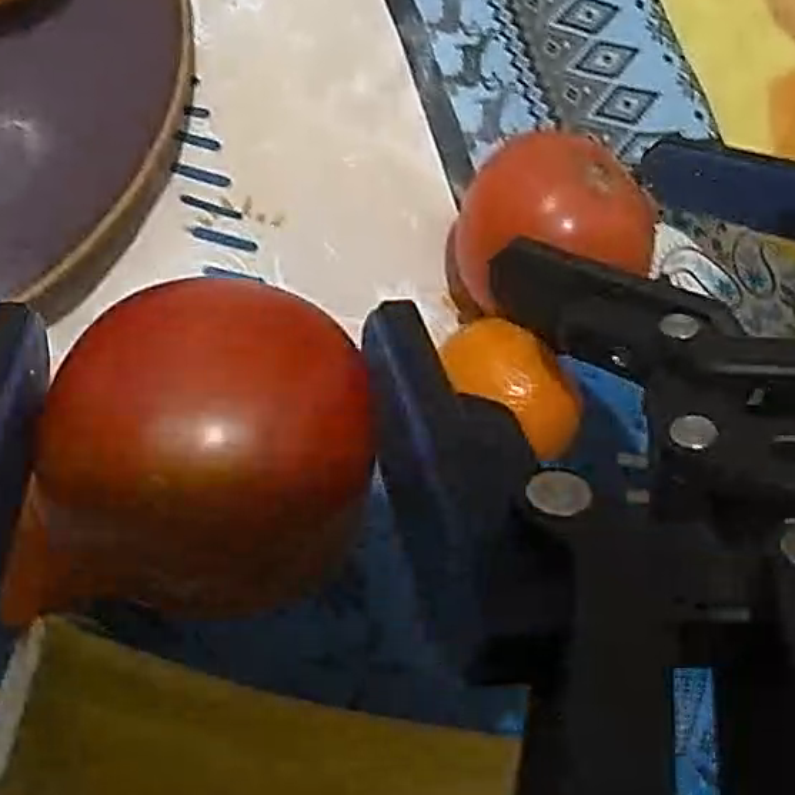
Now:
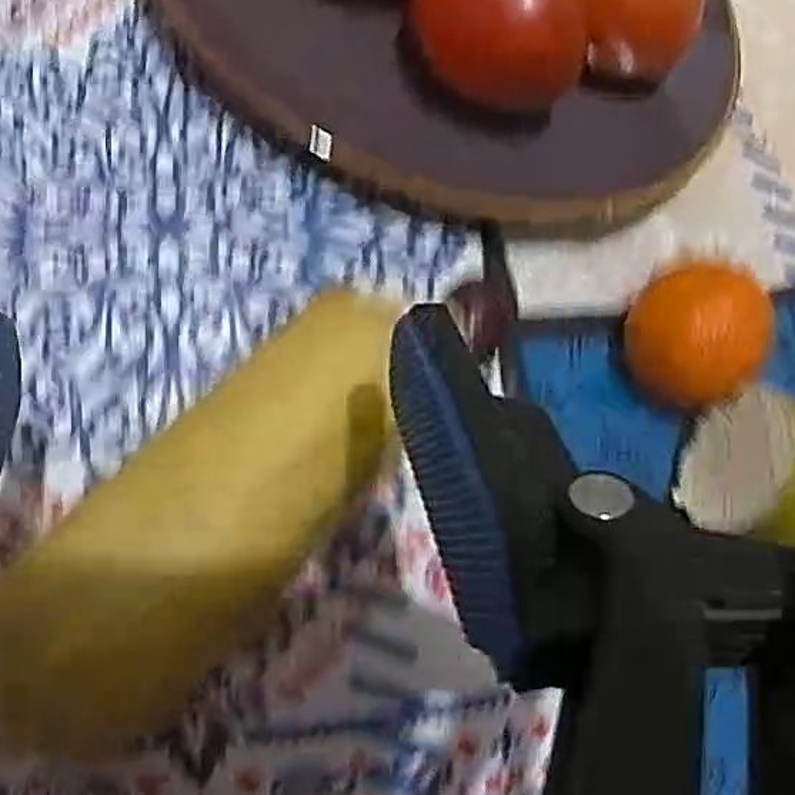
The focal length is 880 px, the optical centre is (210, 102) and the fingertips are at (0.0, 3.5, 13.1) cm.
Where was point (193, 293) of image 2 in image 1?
out of view
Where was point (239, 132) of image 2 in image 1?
out of view
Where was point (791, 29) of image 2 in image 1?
[328, 24]
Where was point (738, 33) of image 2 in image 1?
[197, 71]
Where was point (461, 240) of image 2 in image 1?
out of view
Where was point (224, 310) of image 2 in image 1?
out of view
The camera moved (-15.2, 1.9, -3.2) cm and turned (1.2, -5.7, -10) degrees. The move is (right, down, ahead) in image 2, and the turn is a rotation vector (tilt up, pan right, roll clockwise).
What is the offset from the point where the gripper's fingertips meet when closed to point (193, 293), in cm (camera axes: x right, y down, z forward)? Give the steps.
Same point in image 1: out of view, so can't triangulate
Estimated depth ≈ 18.8 cm
Right of the camera = (x − centre x) × depth ÷ focal length = (193 − 210) × 18.8 ÷ 880 = -0.4 cm
Down from the camera = (y − centre y) × depth ÷ focal length = (293 − 102) × 18.8 ÷ 880 = 4.1 cm
Offset = (right, down, depth) − fingertips = (-0.4, 4.1, 18.8) − (0.0, 3.5, 13.1) = (-0.4, 0.6, 5.7) cm
Between the fingers? no
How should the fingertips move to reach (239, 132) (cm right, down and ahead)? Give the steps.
Same point in image 1: out of view, so can't triangulate
Estimated depth ≈ 21.3 cm
Right of the camera = (x − centre x) × depth ÷ focal length = (239 − 210) × 21.3 ÷ 880 = 0.7 cm
Down from the camera = (y − centre y) × depth ÷ focal length = (132 − 102) × 21.3 ÷ 880 = 0.7 cm
Offset = (right, down, depth) − fingertips = (0.7, 0.7, 21.3) − (0.0, 3.5, 13.1) = (0.7, -2.8, 8.2) cm
Between the fingers? no
